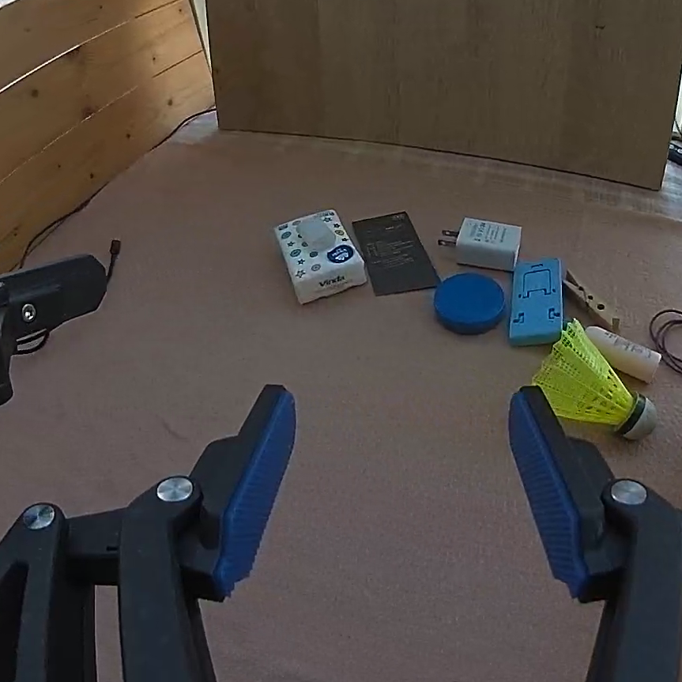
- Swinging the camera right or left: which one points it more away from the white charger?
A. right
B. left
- B
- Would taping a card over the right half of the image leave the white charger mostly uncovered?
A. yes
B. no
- B
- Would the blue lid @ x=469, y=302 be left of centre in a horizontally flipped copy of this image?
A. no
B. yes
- B
